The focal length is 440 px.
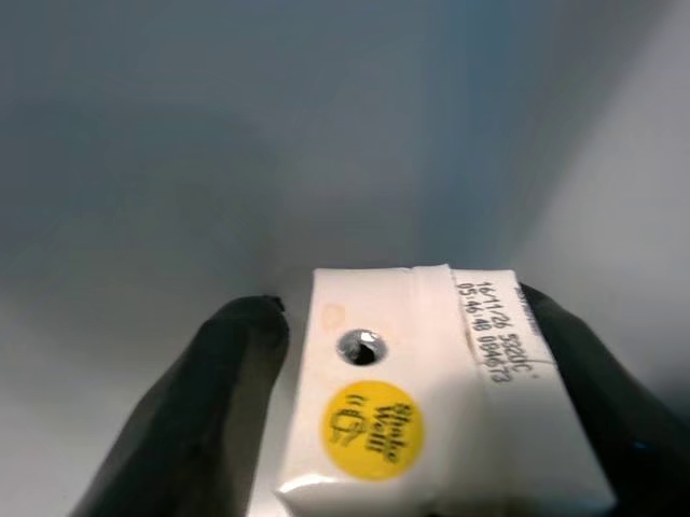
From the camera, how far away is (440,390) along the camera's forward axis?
0.208 ft

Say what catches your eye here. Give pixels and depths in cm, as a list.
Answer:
- white carton [421,409]: 6.2 cm

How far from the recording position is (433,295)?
3.00 inches

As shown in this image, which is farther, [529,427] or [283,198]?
[283,198]

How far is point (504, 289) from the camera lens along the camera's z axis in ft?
0.25

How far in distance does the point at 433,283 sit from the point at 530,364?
0.83 inches

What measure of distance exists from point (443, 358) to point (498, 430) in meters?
0.01

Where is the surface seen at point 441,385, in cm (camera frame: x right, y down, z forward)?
(1.3, 1.8, 6.4)

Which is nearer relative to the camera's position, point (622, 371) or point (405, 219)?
point (622, 371)

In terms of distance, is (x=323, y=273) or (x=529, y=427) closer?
(x=529, y=427)

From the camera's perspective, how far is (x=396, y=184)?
8.5 cm

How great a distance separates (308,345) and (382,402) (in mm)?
15

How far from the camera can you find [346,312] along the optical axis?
0.07m

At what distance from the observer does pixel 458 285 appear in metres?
0.08

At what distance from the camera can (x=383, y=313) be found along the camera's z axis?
0.07 m

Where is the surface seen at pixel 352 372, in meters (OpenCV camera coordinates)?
(0.000, 0.017, 0.066)

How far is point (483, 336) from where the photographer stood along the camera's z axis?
0.226 feet
